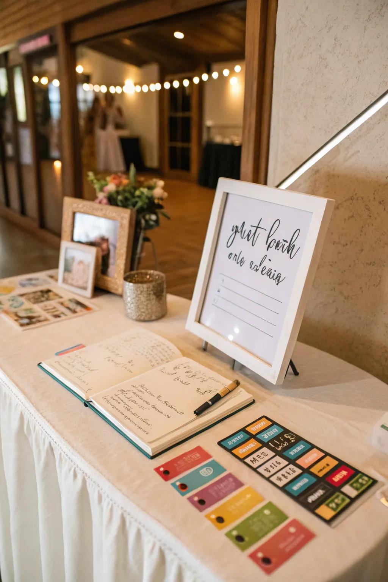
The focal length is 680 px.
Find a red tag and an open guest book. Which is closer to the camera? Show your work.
Red tag: pixel (281, 546), depth ≈ 87.2 cm
Open guest book: pixel (144, 388), depth ≈ 114.9 cm
Comparison: 87.2 < 114.9
Closer to the camera: red tag
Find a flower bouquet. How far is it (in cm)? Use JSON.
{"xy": [133, 199], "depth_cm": 161.4}
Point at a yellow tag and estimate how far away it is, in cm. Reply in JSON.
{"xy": [234, 508], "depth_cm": 92.7}
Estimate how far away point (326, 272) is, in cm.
148.2
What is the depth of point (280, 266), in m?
1.170
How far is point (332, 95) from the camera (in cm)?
138.3
